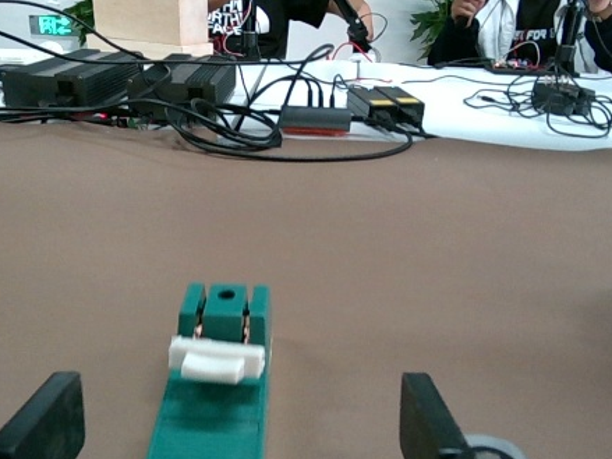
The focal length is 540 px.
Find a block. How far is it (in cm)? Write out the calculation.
Pixel: (138, 17)
Endpoints: (95, 14), (206, 22)
Size in the image = √((206 − 95)² + (22 − 14)²) = 111 px
Actual size ≈ 26.0 cm
Distance = focal length × actual size ÷ size in the image = 540 × 26.0 ÷ 111 = 126.5 cm
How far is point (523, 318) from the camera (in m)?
0.335
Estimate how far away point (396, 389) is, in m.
0.274
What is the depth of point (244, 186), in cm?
52.2
